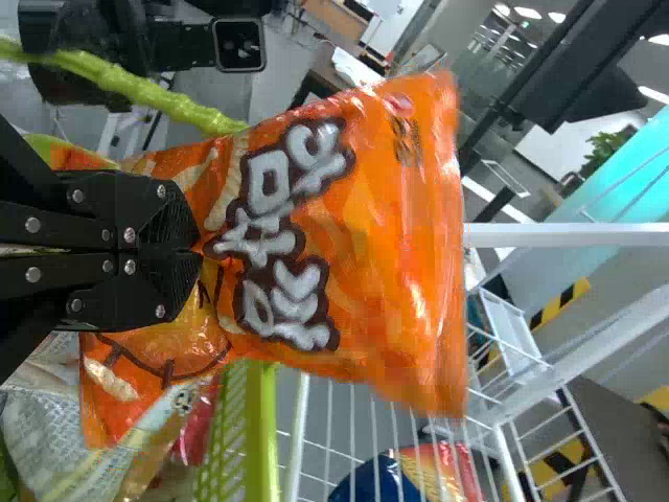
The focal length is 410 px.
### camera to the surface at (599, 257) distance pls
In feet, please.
6.0

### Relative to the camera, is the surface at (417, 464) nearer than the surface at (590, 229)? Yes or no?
No

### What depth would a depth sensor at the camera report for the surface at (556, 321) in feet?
6.2

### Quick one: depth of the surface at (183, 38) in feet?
1.2

